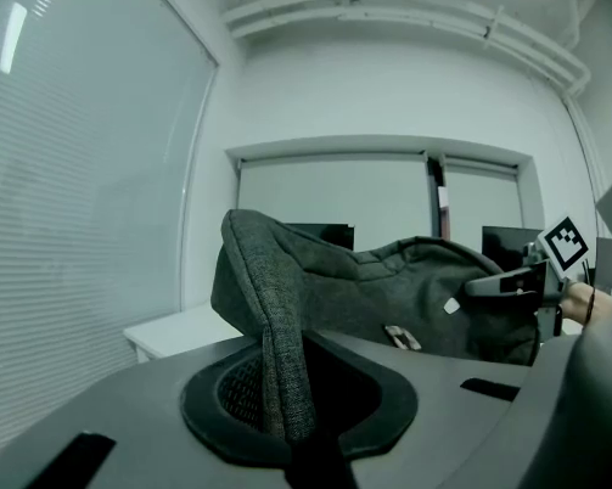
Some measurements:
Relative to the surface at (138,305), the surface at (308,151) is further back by 55 centimetres.
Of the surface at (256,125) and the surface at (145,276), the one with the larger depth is the surface at (256,125).
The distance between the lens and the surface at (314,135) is 100 centimetres.
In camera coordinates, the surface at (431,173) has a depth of 107 centimetres.
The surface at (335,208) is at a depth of 112 centimetres.
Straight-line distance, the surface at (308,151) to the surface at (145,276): 118 centimetres.
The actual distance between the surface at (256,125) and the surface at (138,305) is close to 125 centimetres.
